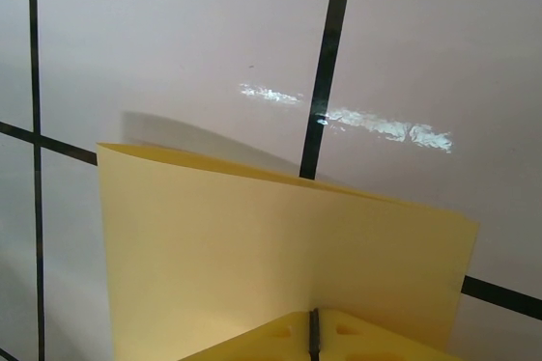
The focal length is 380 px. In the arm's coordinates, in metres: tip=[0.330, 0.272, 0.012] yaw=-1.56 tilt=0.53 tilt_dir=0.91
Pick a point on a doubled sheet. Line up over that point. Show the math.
Doubled sheet: pixel (269, 254)
Spot straight below the gripper: (317, 328)
Gap right in the image ≈ -0.010 m
Gap up in the image ≈ 0.020 m
Image right, in the arm's axes = (cos(yaw), sin(yaw)) = (cos(-1.56), sin(-1.56)) = (0.011, -1.000)
Image up, in the arm's axes = (-sin(yaw), cos(yaw)) = (1.000, 0.011)
Move = gap right × image right + gap up × image up = -0.010 × (0.011, -1.000) + 0.020 × (1.000, 0.011) = (0.020, 0.010) m
Target = tip + move = (0.330, 0.272) + (0.020, 0.010) = (0.350, 0.282) m
Distance to move = √(0.020² + 0.010²) = 0.022 m
Lined up before moving (within 0.02 m)? 0.022 ≥ 0.02, so no
